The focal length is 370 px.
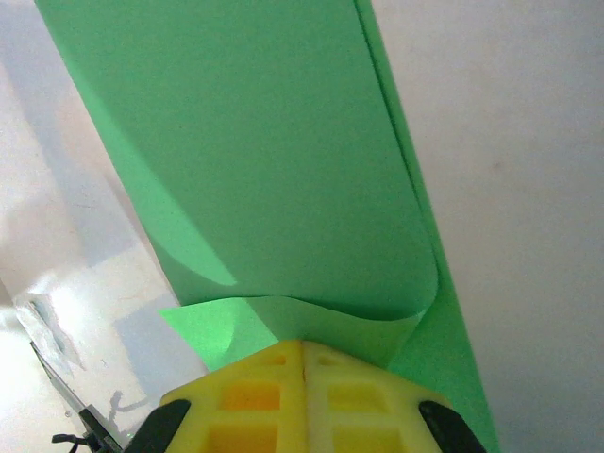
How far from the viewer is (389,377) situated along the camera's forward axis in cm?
7.1

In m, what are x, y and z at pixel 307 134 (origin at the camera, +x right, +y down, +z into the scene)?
(0.001, -0.016, 0.065)

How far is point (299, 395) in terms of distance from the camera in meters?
0.065

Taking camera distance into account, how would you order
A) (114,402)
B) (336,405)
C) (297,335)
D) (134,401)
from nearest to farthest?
(336,405), (297,335), (134,401), (114,402)

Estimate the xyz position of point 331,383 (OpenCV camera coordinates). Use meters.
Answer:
(0.006, 0.030, 0.070)

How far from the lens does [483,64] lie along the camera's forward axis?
45mm

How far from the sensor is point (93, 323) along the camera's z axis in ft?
0.807

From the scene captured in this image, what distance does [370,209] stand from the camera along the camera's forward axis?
0.063 m

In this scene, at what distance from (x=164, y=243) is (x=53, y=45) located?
0.232 ft

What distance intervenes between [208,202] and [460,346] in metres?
0.065

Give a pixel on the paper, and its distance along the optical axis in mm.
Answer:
(264, 170), 76 mm

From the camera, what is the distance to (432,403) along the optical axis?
0.063 meters

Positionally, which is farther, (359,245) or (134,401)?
(134,401)

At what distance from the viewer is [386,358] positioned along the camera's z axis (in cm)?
7.4

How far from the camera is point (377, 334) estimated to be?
7.3 centimetres

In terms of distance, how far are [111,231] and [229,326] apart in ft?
0.240

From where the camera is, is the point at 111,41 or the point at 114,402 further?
the point at 114,402

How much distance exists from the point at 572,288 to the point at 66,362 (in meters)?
0.515
